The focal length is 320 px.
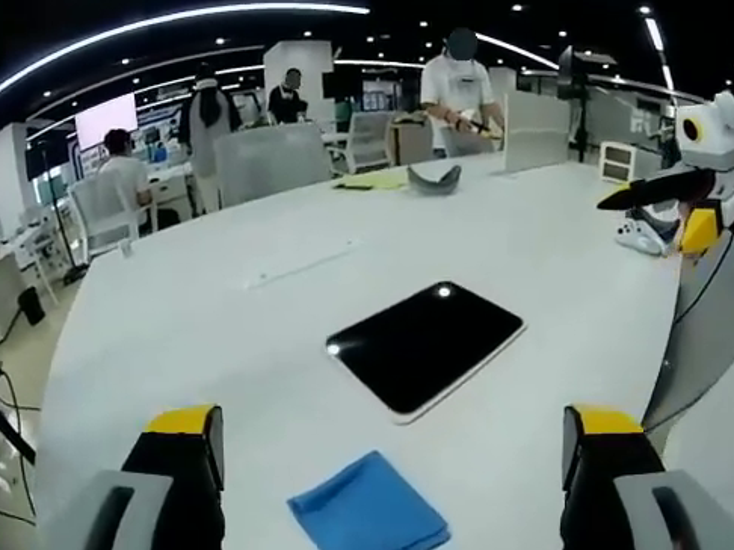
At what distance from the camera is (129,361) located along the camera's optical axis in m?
0.379

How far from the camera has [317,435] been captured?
0.286 metres

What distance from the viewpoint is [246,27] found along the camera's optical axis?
3889mm

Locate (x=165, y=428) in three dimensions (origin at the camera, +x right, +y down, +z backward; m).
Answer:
(-0.069, 0.052, -0.083)

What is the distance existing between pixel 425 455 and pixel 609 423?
22.0 centimetres

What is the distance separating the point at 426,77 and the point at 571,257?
5.092 ft

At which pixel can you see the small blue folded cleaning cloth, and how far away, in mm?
(367, 517), 199 mm

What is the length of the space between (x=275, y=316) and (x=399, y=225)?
39.3 centimetres

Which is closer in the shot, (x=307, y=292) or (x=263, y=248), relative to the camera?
(x=307, y=292)

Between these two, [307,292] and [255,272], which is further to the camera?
[255,272]

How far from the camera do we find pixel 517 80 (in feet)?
17.280

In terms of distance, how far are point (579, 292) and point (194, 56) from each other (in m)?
6.818

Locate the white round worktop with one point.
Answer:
[215,324]

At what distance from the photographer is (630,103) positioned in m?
3.813

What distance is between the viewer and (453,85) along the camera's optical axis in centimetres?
155.8

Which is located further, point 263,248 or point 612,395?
point 263,248

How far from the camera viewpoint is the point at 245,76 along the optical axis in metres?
5.598

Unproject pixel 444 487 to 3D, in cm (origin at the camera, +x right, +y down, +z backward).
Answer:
(6.5, 18.4, -22.5)

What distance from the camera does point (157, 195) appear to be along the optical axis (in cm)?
211.2
